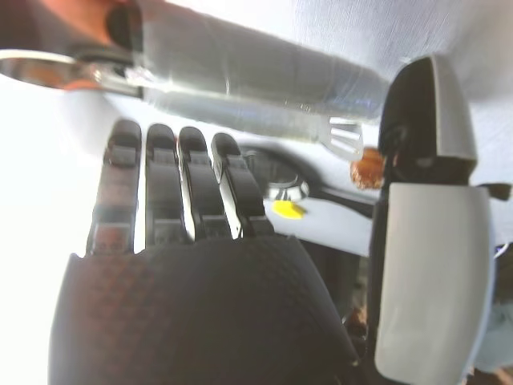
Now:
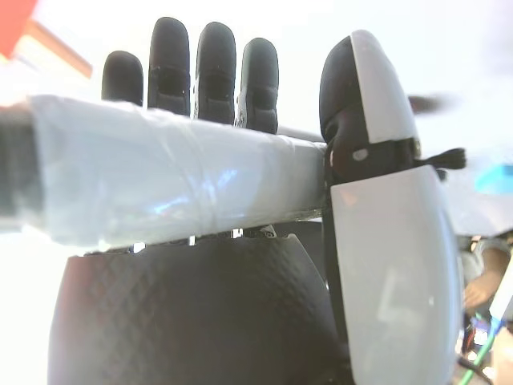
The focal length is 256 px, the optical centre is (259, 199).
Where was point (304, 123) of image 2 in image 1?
[300, 147]
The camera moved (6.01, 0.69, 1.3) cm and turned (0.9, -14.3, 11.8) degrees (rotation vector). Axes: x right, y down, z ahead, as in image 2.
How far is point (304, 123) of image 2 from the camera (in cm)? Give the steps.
Match in image 1: (300, 147)
Lens distortion: small
Corrected for the turn = (300, 147) rotated by (-0.9, 14.3, -11.8) degrees = (357, 133)
Shift in x = 357 - 304 = 53 px
Pixels from centre = 357 - 259 = 98 px
Depth = (focal length * move right - pixels from centre * move ahead) / shift = (256 * 6.01 - 98 * 1.3) / 53 = (1538.56 - 127.4) / 53 = 1411.16 / 53 = 26.6 cm
